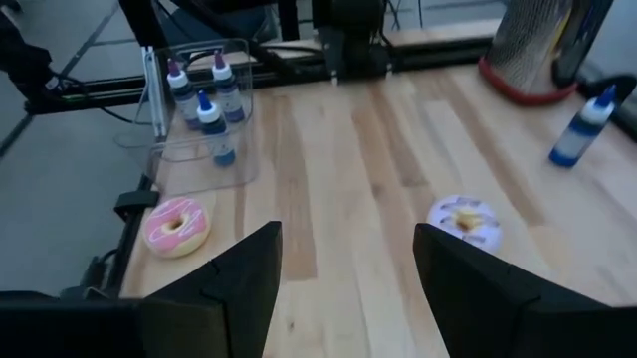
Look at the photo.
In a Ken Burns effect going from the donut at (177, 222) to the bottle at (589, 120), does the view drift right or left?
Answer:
Right
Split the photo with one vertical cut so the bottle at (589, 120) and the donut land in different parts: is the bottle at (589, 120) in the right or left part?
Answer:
Right
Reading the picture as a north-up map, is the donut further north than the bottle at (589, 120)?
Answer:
No
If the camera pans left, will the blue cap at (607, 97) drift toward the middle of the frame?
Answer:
No
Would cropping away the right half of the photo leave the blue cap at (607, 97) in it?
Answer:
No
